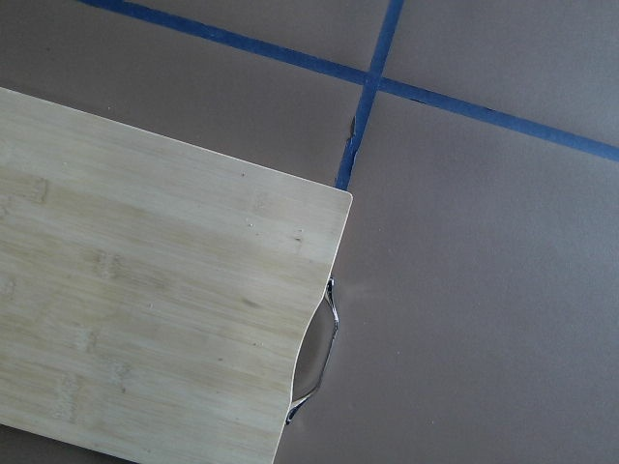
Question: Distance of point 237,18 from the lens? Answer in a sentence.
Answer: From the viewpoint of this photo, point 237,18 is 33.2 centimetres away.

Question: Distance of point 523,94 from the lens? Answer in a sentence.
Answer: From the viewpoint of this photo, point 523,94 is 33.7 centimetres away.

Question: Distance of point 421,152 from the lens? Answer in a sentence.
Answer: From the viewpoint of this photo, point 421,152 is 33.8 centimetres away.

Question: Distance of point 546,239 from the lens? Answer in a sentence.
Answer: From the viewpoint of this photo, point 546,239 is 34.3 centimetres away.

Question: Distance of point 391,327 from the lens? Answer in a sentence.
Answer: From the viewpoint of this photo, point 391,327 is 34.5 centimetres away.

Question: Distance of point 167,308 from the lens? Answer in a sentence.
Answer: From the viewpoint of this photo, point 167,308 is 33.0 centimetres away.

